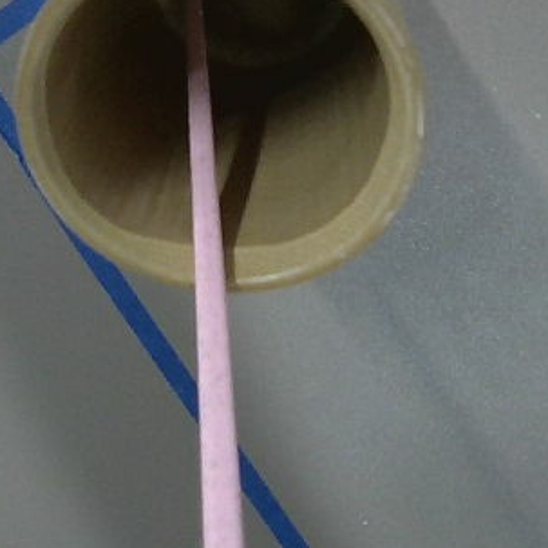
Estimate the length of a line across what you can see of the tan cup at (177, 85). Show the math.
Physical size: about 7.5 cm
Edges: (20, 133), (399, 18)
Size in the image = sqrt((399 - 20)^2 + (133 - 18)^2) = 396 px
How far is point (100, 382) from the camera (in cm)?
34.6
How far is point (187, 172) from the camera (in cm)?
20.4
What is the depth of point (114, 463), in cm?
35.5
